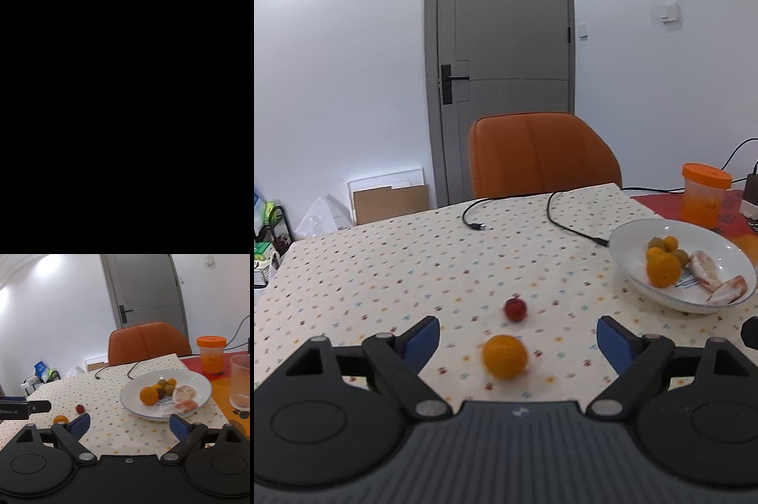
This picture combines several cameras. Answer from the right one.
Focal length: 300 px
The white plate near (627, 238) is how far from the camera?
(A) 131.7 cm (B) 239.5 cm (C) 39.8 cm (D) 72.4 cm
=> (C) 39.8 cm
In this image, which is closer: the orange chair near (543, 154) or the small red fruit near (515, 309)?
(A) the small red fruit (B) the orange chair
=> (A) the small red fruit
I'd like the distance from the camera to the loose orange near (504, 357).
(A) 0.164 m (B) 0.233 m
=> (B) 0.233 m
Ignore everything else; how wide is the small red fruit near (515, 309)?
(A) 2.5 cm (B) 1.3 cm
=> (A) 2.5 cm
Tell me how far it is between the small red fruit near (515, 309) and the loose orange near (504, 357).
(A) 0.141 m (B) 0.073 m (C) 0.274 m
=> (B) 0.073 m
